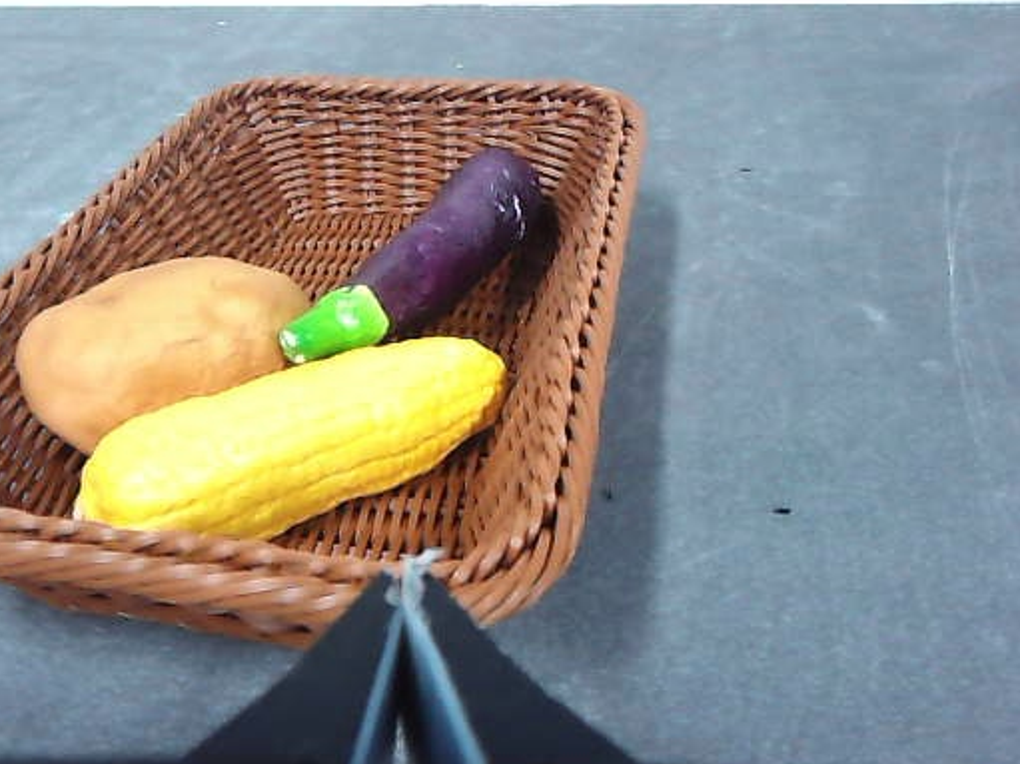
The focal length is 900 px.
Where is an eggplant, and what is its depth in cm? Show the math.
Position in the image: (482, 214)
Opposite edges: (390, 241), (451, 308)
Span in the image = √((451 − 390)² + (308 − 241)²) = 91 px
Real span ≈ 3.0 cm
Distance from the camera = focal length × real span / span in the image = 900 × 3.0 / 91 = 29.7 cm
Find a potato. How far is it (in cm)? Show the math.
Position in the image: (162, 334)
Opposite edges: (27, 397), (291, 280)
Span in the image = √((291 − 27)² + (397 − 280)²) = 289 px
Real span ≈ 8.5 cm
Distance from the camera = focal length × real span / span in the image = 900 × 8.5 / 289 = 26.5 cm
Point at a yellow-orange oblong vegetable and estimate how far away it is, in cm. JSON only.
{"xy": [246, 459], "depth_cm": 23.6}
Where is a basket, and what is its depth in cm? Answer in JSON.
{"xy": [290, 174], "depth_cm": 41.4}
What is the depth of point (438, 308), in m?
0.301
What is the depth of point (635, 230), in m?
0.414
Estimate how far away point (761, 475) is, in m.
0.290
